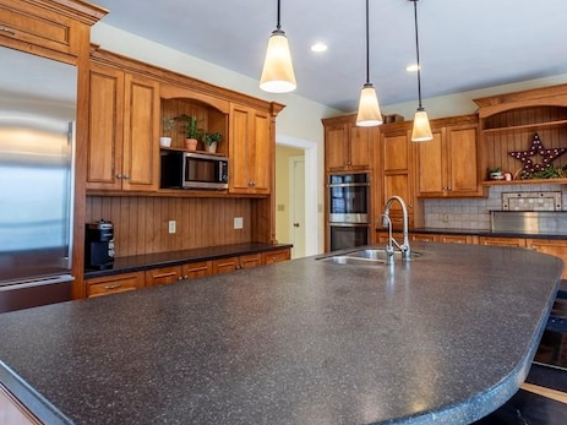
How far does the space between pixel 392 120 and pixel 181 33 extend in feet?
9.73

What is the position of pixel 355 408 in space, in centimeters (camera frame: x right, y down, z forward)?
(11, 31, 56)

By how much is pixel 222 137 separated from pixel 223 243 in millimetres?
1101

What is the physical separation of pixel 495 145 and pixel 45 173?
468cm

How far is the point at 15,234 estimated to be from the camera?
77.8 inches

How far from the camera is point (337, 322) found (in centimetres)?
99

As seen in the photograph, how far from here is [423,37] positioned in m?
3.12

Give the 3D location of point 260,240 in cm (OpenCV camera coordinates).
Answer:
(-25, 32, 407)

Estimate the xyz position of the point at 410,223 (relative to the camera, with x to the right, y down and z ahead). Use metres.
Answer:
(1.70, 0.15, 4.76)

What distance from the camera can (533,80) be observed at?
4162 mm

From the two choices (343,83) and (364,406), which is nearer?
(364,406)

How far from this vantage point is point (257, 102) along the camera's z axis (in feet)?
12.4

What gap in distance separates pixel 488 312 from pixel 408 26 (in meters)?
2.66

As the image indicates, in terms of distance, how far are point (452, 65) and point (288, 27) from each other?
1899 millimetres

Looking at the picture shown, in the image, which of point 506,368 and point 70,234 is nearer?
point 506,368

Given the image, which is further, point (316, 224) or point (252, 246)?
point (316, 224)

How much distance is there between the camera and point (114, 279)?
2461mm

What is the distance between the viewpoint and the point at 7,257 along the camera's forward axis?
1.96 meters

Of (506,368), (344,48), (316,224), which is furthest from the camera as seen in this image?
(316,224)

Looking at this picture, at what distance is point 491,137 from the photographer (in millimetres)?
4464

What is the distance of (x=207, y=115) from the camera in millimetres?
3649

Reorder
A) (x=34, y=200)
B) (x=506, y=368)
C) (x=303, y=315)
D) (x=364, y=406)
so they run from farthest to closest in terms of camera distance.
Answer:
1. (x=34, y=200)
2. (x=303, y=315)
3. (x=506, y=368)
4. (x=364, y=406)

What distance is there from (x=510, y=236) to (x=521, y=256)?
6.51 feet
